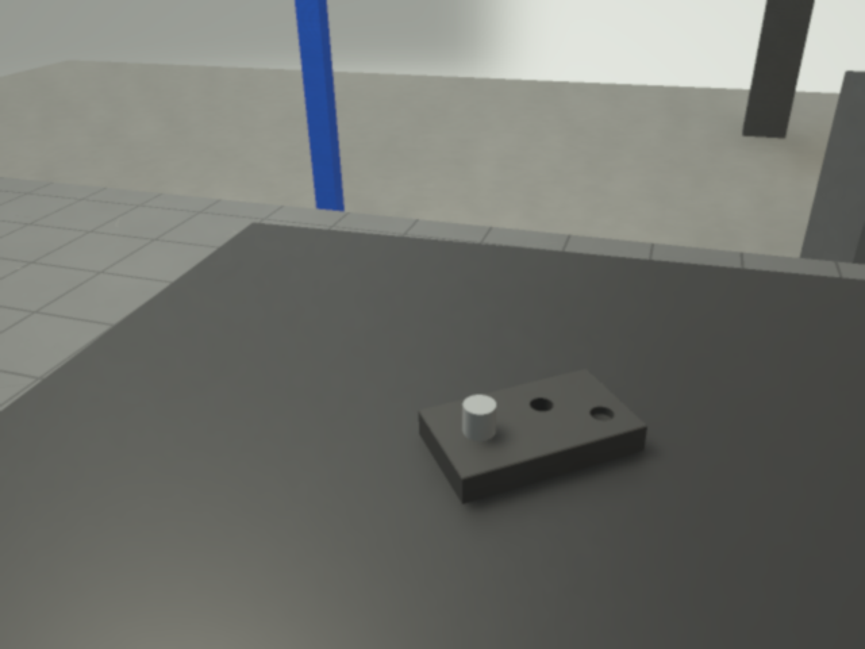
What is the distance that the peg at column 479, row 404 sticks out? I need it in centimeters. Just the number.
1.4
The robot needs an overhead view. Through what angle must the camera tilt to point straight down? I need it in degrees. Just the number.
61
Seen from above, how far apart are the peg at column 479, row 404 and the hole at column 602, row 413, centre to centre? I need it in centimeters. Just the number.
5.5
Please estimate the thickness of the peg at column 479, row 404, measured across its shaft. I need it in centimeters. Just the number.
1.4
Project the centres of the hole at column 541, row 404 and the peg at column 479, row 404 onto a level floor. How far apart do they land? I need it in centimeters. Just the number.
3.4
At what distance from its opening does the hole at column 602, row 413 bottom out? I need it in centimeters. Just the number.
0.4
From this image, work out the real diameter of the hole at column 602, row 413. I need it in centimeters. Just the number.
1.1
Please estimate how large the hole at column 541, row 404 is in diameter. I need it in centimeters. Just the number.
1.1
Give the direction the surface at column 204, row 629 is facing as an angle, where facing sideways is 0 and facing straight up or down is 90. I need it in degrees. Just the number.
90
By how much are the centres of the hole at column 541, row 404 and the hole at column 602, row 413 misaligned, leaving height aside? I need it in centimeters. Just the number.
2.6
